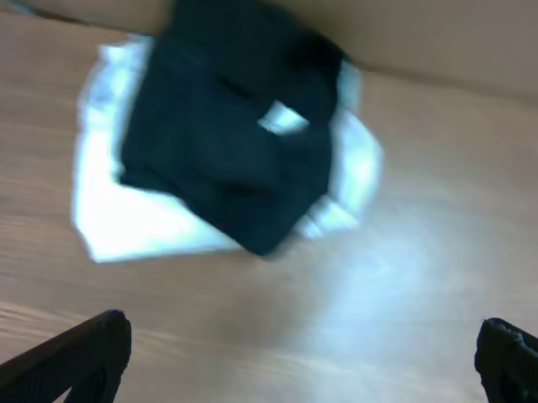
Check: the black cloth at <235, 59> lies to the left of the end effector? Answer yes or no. yes
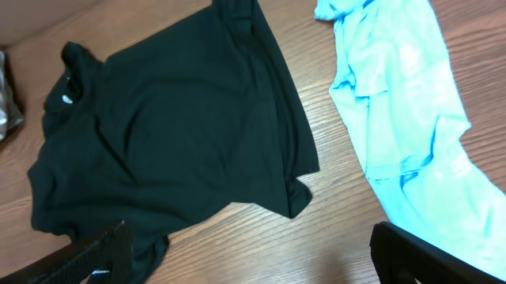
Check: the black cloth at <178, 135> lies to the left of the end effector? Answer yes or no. yes
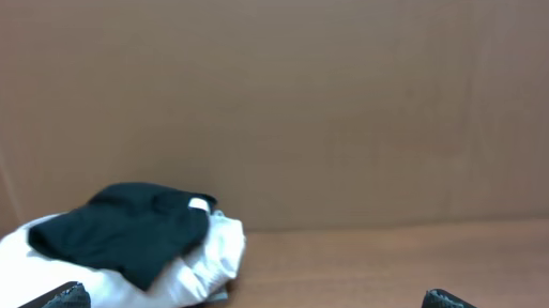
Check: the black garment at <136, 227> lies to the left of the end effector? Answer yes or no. yes
